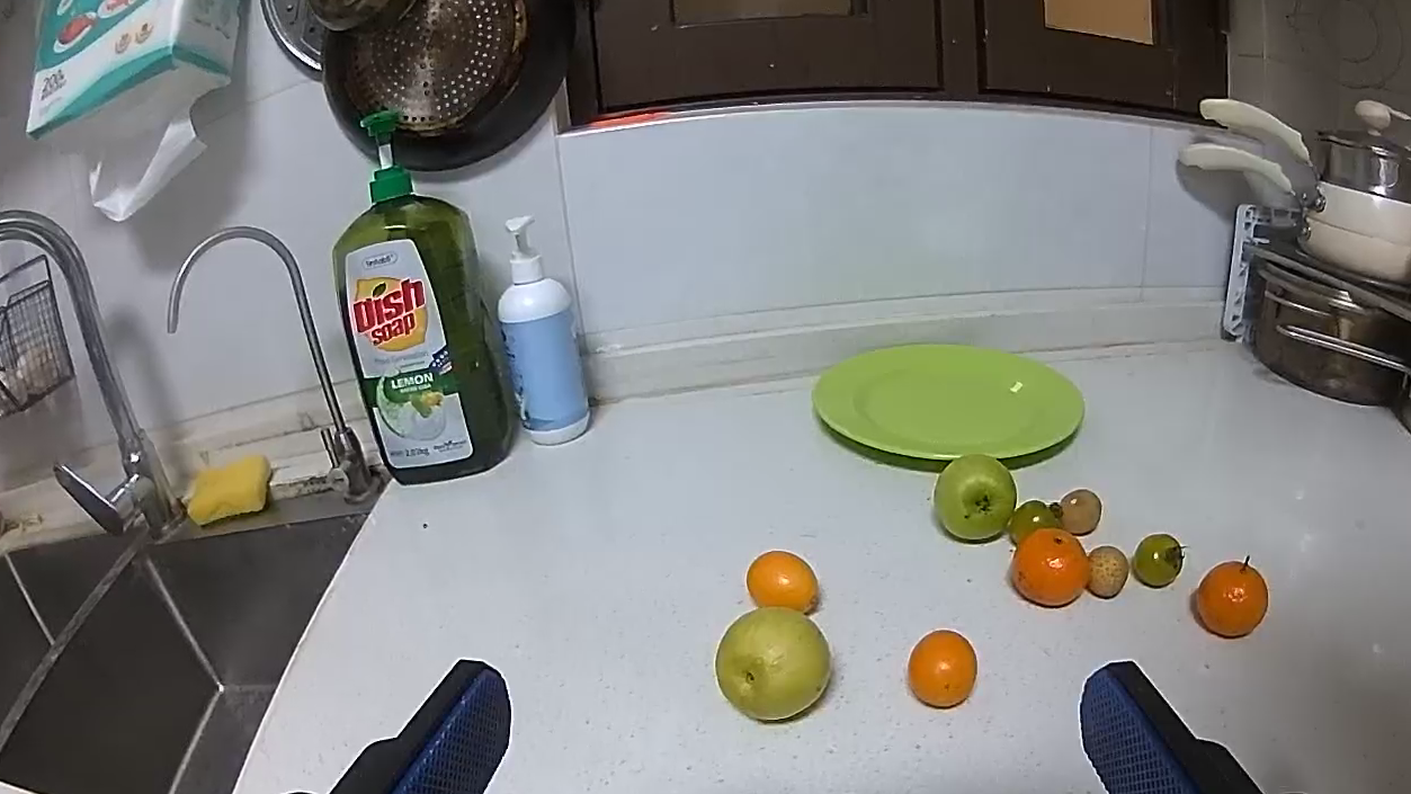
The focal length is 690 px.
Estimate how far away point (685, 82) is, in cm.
57.7
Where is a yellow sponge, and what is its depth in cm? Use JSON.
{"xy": [230, 490], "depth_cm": 50.7}
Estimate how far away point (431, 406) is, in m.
0.480
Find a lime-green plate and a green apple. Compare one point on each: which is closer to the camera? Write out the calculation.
Lime-green plate: at (937, 403), depth ≈ 57.3 cm
Green apple: at (775, 652), depth ≈ 28.1 cm
Comparison: 28.1 < 57.3
Closer: green apple
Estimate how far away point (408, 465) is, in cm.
50.0
